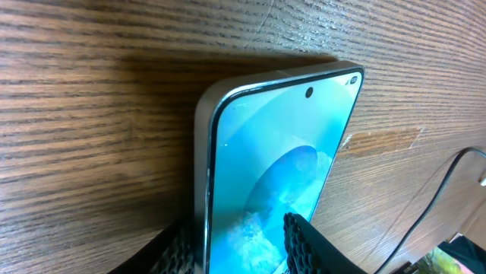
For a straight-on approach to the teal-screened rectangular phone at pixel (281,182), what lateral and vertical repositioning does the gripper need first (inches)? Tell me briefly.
Adjust 0.6 in right and 0.7 in up.
